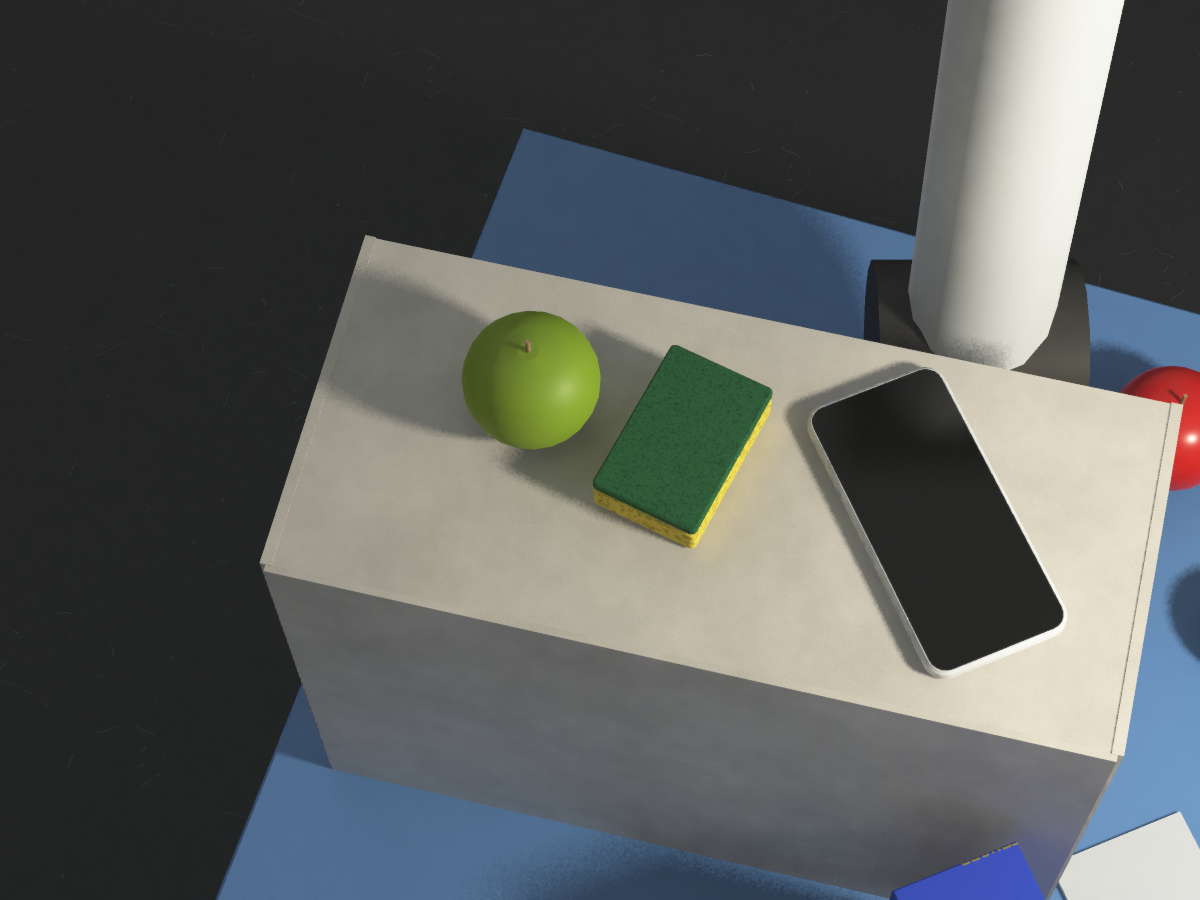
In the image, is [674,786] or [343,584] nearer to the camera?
[343,584]

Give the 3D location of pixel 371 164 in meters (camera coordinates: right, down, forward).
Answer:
(-0.227, -0.283, 2.604)

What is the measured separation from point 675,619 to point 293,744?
1.286 ft

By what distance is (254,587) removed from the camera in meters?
2.416

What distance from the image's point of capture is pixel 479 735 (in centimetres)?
145.4

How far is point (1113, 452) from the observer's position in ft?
4.325

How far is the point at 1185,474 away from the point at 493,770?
463mm

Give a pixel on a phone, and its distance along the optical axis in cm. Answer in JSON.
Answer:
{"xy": [936, 523], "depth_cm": 129.4}

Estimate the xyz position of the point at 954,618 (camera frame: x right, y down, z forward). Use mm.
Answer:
(172, 82, 1273)

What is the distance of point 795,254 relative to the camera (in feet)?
5.673

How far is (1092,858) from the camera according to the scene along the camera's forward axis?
1.550 m

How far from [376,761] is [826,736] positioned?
339 mm

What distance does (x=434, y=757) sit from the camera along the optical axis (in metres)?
1.512

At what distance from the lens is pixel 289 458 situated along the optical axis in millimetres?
2470

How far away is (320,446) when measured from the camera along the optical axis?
1327 mm

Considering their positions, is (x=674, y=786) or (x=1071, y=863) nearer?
(x=674, y=786)

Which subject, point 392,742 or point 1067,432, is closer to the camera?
point 1067,432

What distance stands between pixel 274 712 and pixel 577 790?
0.907 metres
